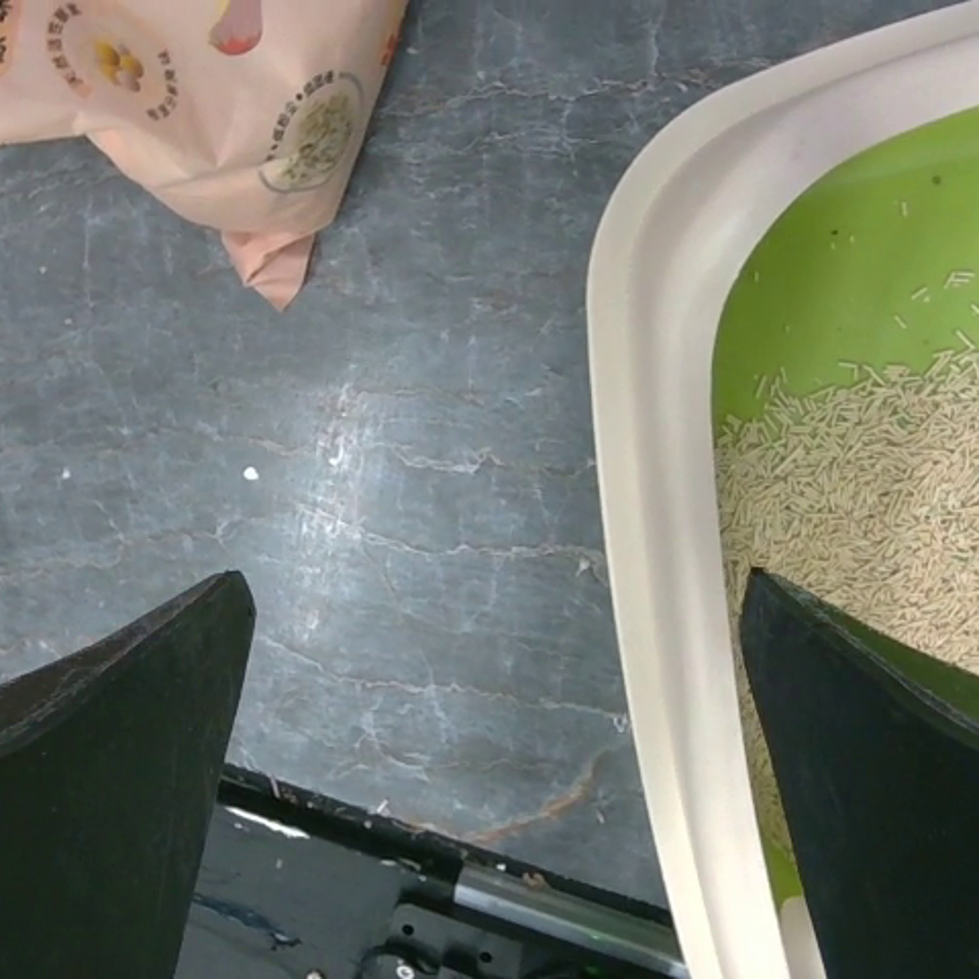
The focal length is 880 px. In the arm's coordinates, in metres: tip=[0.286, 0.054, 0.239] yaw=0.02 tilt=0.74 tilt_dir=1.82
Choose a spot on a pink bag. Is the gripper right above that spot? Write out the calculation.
Pink bag: at (217, 90)
Going straight down, the gripper lands at: (587, 471)
Gap right in the image ≈ -0.116 m
Gap up in the image ≈ 0.122 m
Image right, in the arm's axes = (cos(yaw), sin(yaw)) = (cos(0.02), sin(0.02)) = (1.000, 0.020)
Image up, in the arm's axes = (-sin(yaw), cos(yaw)) = (-0.020, 1.000)
Move = gap right · image right + gap up · image up = -0.116 · (1.000, 0.020) + 0.122 · (-0.020, 1.000) = (-0.118, 0.120) m
Target = tip + move = (0.286, 0.054) + (-0.118, 0.120) = (0.168, 0.174) m
Distance to move = √((-0.118)² + 0.120²) = 0.168 m
Lined up (within 0.02 m)? 0.168 ≥ 0.02, so no
